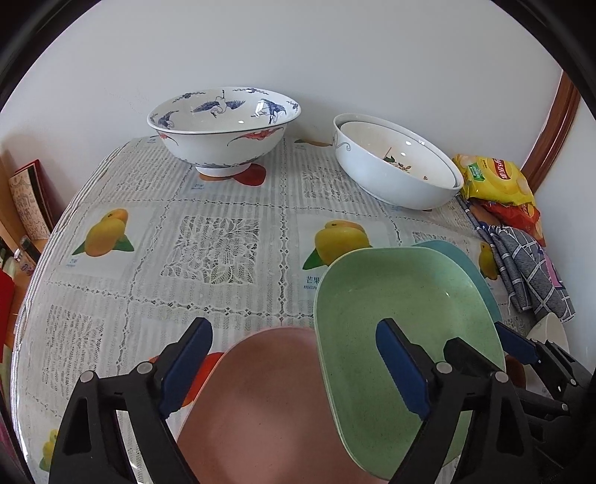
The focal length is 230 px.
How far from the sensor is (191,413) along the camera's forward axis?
0.10 metres

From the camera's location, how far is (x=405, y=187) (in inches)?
8.40

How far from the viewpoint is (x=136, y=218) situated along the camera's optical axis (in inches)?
7.76

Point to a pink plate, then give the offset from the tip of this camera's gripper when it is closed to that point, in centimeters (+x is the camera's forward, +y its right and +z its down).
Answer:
(260, 402), offset (-1.1, -2.0, 5.2)

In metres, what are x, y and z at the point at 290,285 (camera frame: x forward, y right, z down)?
(0.183, -0.003, 0.021)

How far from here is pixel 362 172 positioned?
0.763 feet

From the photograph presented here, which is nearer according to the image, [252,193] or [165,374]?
[165,374]

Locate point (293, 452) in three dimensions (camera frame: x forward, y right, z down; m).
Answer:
(0.105, 0.000, 0.120)

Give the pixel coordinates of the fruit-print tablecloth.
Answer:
(208,245)

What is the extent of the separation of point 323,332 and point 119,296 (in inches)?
6.48

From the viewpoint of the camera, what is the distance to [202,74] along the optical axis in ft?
0.80

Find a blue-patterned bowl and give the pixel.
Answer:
(223,126)

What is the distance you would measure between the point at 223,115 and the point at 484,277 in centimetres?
43.6

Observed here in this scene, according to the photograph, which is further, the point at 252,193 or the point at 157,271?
the point at 252,193

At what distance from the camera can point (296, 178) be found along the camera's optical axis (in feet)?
0.89

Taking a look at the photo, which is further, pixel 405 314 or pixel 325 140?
pixel 325 140

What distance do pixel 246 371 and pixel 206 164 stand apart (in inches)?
7.66

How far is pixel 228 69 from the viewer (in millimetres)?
246

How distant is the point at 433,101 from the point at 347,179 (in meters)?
0.26

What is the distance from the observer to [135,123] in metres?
0.28
